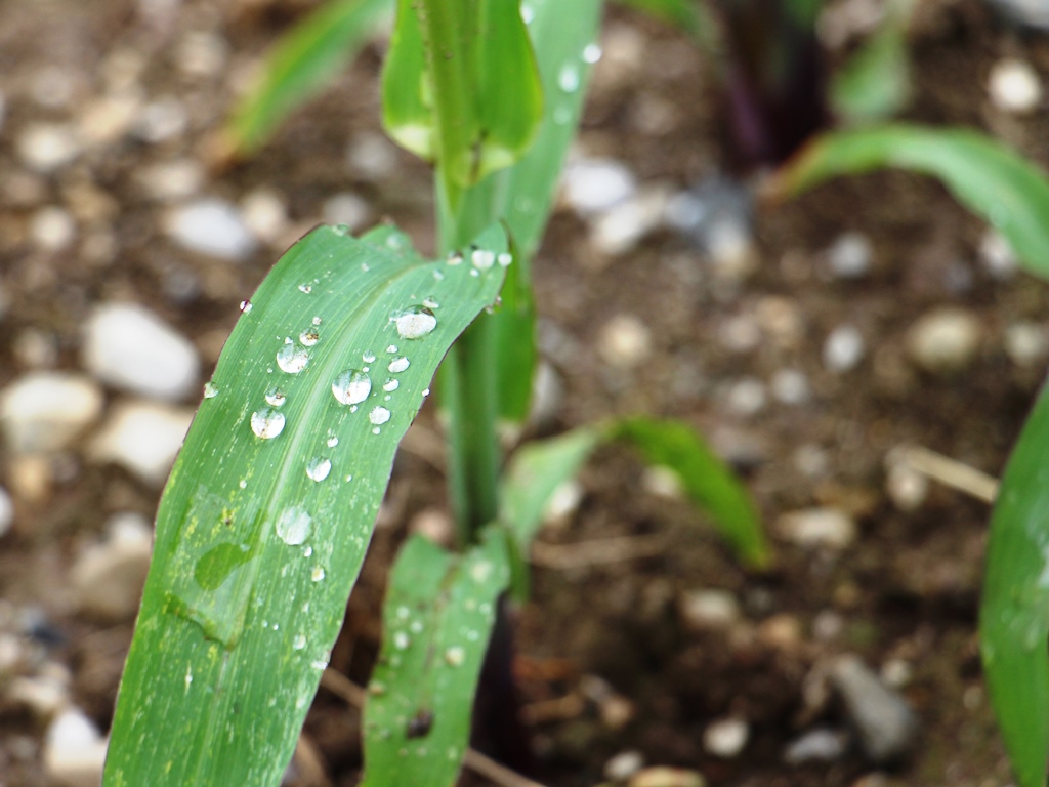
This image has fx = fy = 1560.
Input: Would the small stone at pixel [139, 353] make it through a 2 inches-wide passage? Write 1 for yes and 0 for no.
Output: 1
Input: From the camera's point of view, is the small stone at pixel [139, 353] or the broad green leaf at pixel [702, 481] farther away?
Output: small stone
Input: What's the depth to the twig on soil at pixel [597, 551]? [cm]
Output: 38
